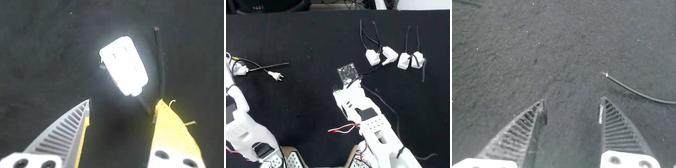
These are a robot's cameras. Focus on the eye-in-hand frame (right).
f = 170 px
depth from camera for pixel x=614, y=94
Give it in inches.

7.4

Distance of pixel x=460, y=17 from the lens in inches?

8.6

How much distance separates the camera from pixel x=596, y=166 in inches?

6.4

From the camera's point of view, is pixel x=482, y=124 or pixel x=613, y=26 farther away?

pixel x=613, y=26

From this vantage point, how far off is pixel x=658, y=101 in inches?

7.3

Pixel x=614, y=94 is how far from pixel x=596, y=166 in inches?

2.9

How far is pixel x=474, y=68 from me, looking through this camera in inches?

7.7

